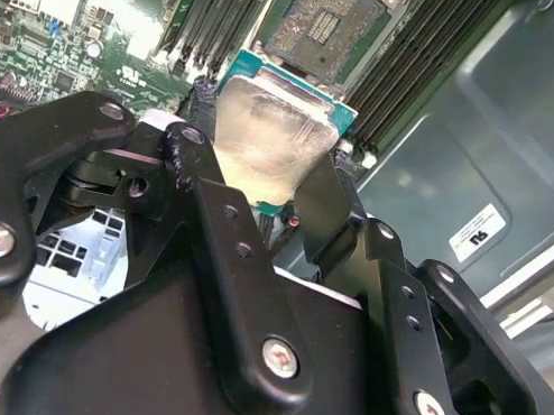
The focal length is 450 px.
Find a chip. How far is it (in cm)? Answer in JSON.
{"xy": [331, 15], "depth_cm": 26.7}
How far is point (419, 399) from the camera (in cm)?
6.8
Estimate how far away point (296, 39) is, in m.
0.275
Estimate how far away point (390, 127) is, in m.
0.309
